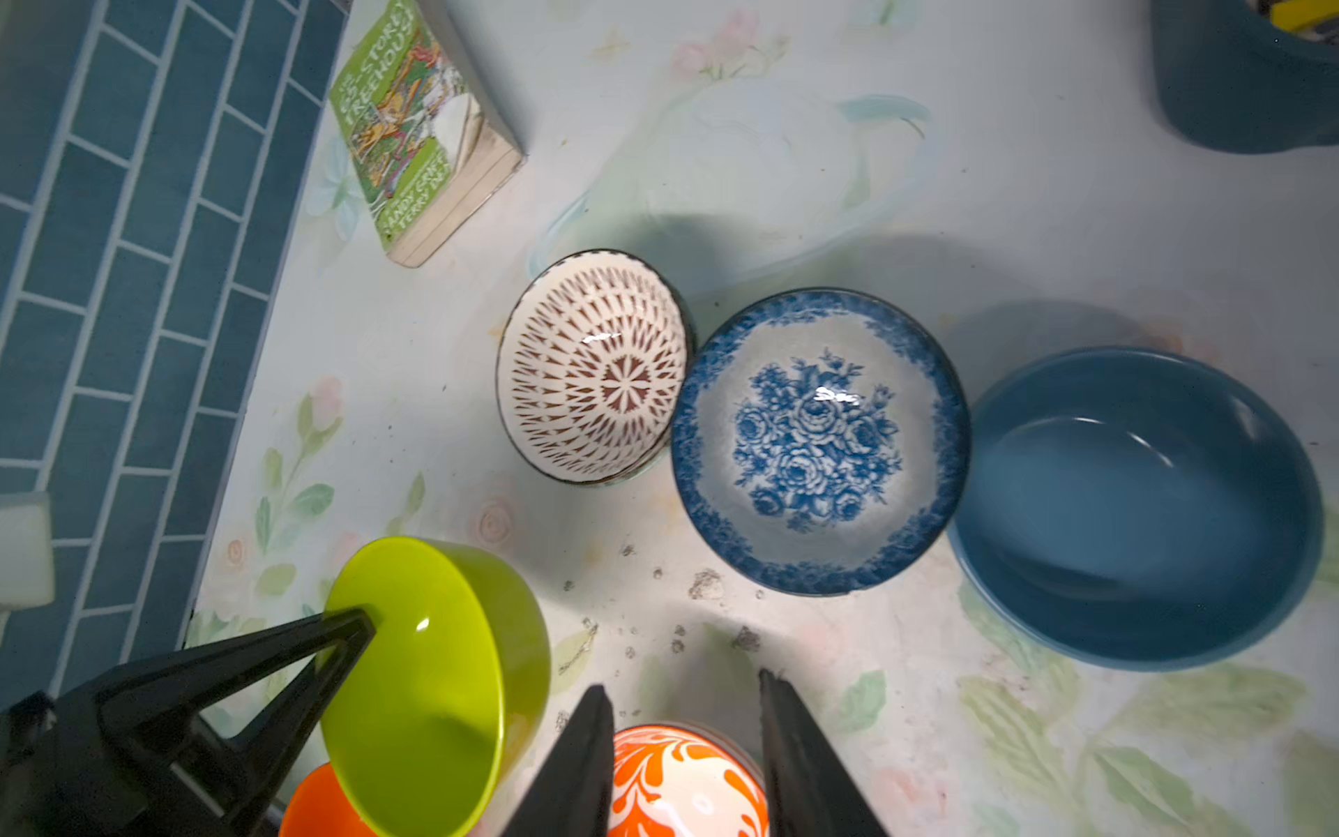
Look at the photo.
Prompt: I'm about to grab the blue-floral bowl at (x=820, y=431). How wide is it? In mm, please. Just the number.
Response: 117

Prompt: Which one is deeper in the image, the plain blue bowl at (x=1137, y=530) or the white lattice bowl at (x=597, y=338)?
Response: white lattice bowl

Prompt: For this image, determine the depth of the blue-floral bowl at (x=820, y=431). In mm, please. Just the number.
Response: 232

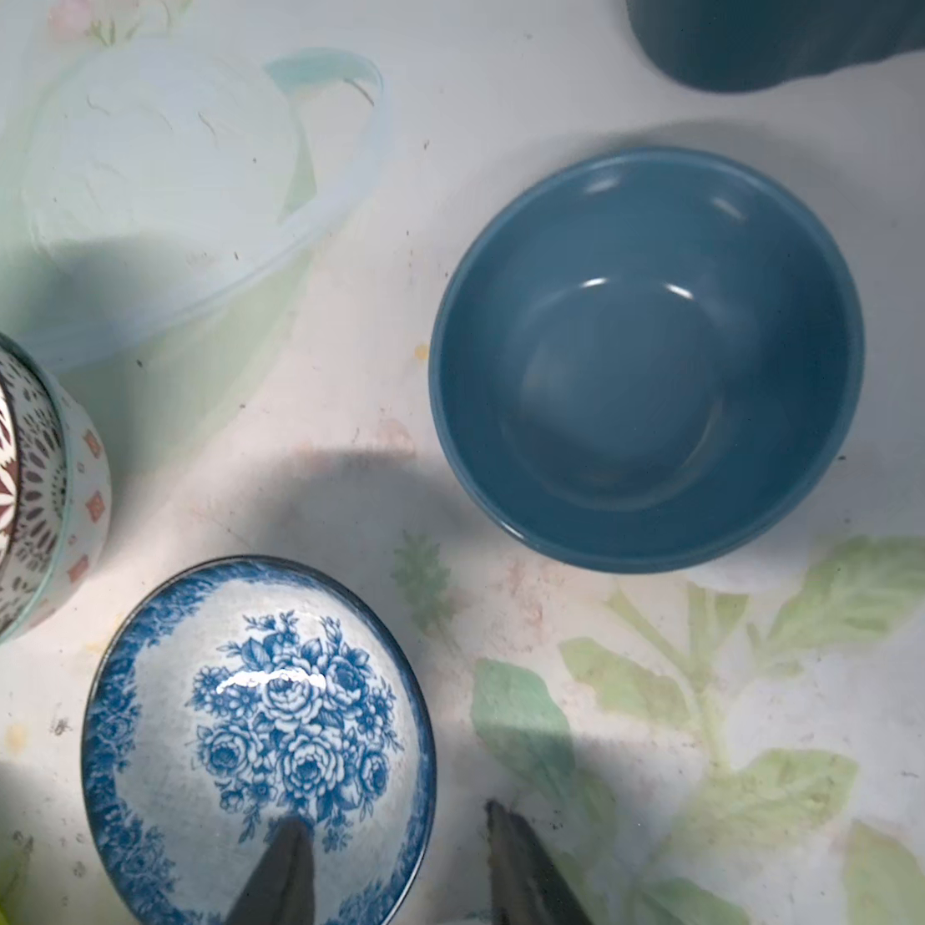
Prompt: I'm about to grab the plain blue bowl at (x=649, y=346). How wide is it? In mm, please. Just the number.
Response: 117

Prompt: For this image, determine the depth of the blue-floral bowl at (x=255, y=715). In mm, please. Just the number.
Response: 208

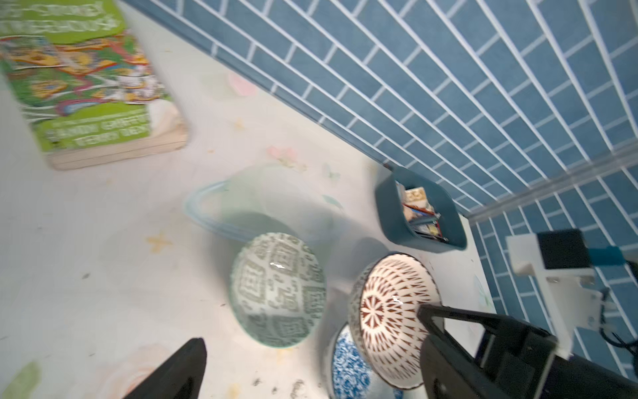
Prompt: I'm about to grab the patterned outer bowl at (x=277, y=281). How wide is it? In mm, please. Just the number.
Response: 108

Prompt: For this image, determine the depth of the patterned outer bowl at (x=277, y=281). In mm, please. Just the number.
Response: 272

